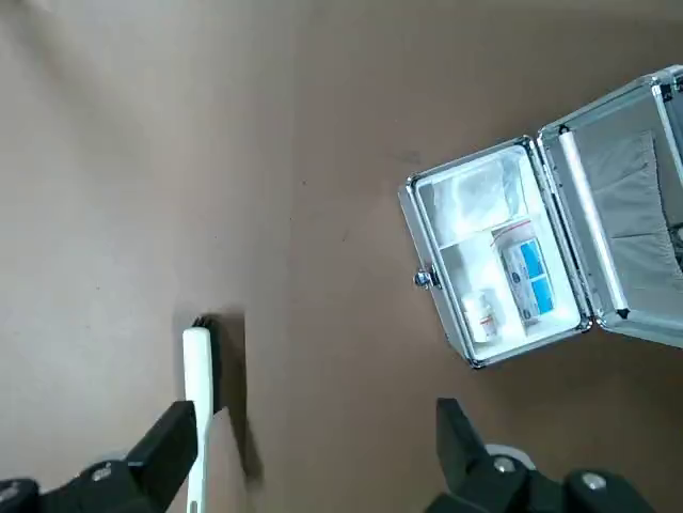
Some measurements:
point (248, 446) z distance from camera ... 63.7 centimetres
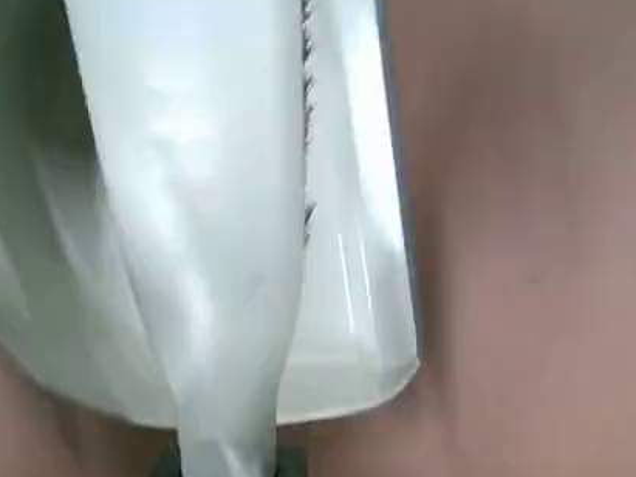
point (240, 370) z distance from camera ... 10.9 centimetres
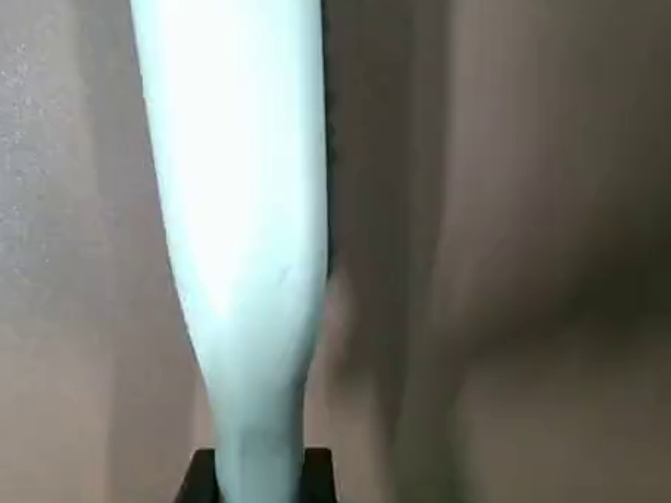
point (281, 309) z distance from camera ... 13.0 centimetres
